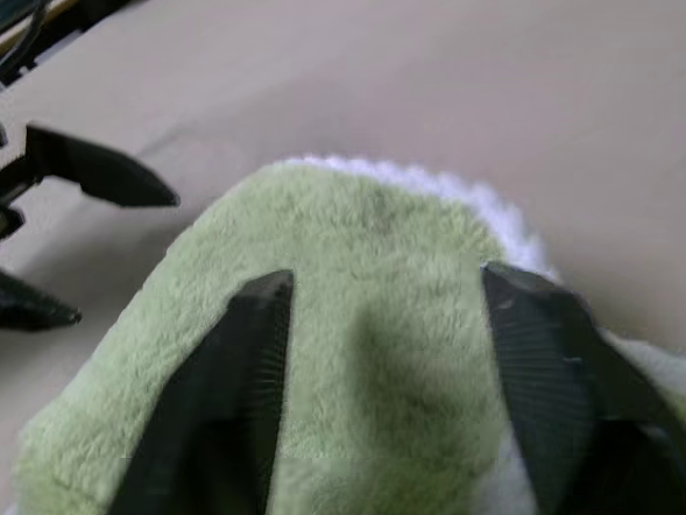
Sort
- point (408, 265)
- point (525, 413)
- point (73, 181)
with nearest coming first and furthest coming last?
point (525, 413) → point (408, 265) → point (73, 181)

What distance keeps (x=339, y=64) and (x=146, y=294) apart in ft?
0.635

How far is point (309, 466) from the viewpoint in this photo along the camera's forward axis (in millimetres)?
99

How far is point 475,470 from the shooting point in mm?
88

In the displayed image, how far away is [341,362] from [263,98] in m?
0.226

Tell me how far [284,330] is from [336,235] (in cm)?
4.7

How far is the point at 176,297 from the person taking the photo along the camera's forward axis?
0.444 ft

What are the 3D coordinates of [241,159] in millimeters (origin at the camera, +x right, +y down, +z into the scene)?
(-57, -56, 259)

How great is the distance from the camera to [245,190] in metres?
0.150

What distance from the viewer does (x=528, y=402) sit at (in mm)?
76

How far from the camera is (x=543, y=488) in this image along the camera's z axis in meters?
0.072

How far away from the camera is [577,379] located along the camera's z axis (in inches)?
2.51

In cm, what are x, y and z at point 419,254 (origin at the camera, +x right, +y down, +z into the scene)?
(1.9, -0.1, 11.6)

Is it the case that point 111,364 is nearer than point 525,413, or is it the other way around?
point 525,413

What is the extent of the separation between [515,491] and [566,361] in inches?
1.22

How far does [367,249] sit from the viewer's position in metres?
0.122

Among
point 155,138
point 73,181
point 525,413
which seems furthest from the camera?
point 155,138

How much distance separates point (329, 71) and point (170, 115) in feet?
0.425

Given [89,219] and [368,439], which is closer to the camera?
[368,439]

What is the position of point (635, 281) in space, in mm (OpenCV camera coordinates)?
(85, 7, 133)

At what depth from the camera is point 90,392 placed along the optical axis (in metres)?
0.125

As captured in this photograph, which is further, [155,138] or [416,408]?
[155,138]
